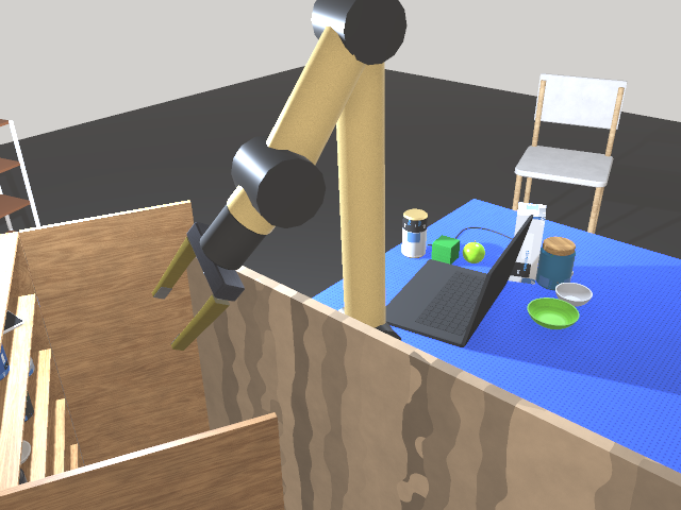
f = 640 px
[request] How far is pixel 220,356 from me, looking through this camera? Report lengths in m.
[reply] Around 1.30 meters
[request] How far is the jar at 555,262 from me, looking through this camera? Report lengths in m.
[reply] Around 1.56 meters
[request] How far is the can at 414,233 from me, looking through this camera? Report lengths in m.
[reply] Around 1.72 meters
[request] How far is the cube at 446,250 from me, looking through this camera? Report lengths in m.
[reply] Around 1.70 meters
